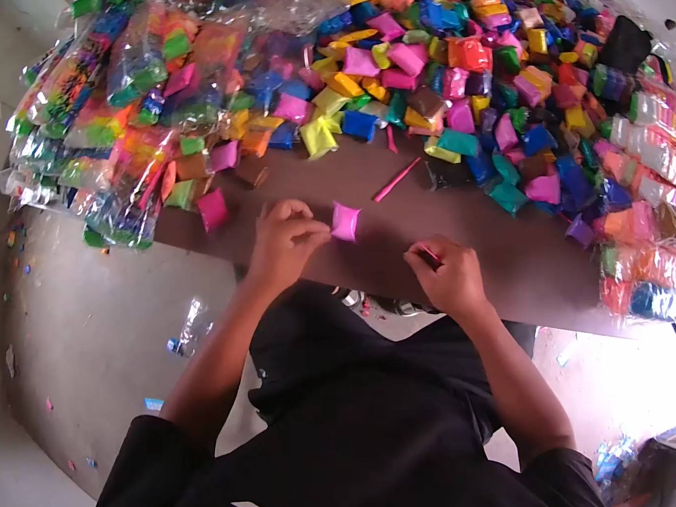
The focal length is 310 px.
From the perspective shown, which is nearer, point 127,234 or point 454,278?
point 454,278

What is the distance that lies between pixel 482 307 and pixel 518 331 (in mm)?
219

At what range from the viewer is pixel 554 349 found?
3.197 feet

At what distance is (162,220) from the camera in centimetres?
50.9

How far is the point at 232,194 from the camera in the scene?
50.2cm

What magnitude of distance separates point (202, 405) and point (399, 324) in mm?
819

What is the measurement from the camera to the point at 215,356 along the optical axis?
0.370m

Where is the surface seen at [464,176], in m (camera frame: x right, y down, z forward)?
(0.203, -0.125, 0.451)

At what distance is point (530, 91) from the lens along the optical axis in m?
0.376

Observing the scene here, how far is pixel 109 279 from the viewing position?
4.173 feet

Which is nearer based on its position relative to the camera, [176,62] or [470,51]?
[470,51]

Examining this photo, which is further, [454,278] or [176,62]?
[176,62]

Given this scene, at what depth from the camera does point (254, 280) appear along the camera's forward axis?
403 millimetres

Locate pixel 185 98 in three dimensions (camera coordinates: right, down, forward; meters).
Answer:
(-0.252, -0.254, 0.411)

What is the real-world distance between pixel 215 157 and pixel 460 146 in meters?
0.416

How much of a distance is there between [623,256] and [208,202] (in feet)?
2.354

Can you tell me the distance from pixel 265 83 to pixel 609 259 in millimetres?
690

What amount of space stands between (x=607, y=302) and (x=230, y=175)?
697 millimetres

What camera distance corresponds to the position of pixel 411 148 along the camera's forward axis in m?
0.479

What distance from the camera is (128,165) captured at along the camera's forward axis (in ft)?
1.435

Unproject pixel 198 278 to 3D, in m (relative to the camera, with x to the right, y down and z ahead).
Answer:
(-0.688, 0.121, 1.397)
